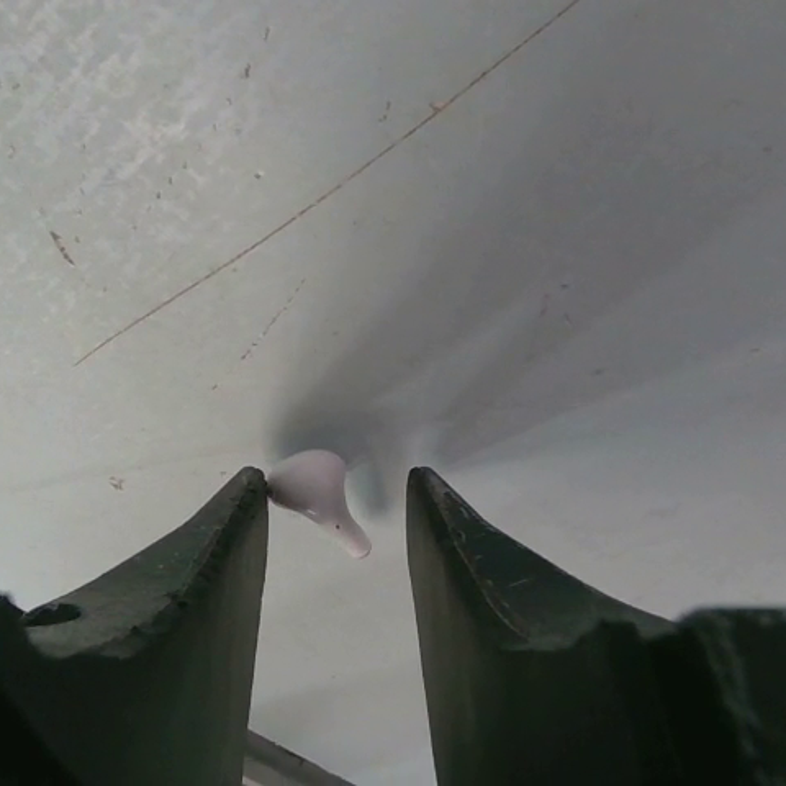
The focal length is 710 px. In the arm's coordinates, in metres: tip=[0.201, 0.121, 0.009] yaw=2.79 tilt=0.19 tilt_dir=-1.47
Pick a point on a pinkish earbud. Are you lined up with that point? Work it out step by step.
Pinkish earbud: at (308, 474)
Spot straight below the gripper: (333, 473)
Gap right in the picture ≈ -0.005 m
Gap up in the picture ≈ 0.000 m
Picture right, in the arm's axes = (cos(yaw), sin(yaw)) = (cos(2.79), sin(2.79)) = (-0.939, 0.344)
Picture up, in the arm's axes = (-sin(yaw), cos(yaw)) = (-0.344, -0.939)
Move = gap right · picture right + gap up · picture up = -0.005 · (-0.939, 0.344) + 0.000 · (-0.344, -0.939) = (0.005, -0.002) m
New position = tip + move = (0.201, 0.121) + (0.005, -0.002) = (0.206, 0.119) m
Length of the move = √(0.005² + (-0.002)²) = 0.005 m
Lined up (within 0.02 m)? 0.005 < 0.02, so yes
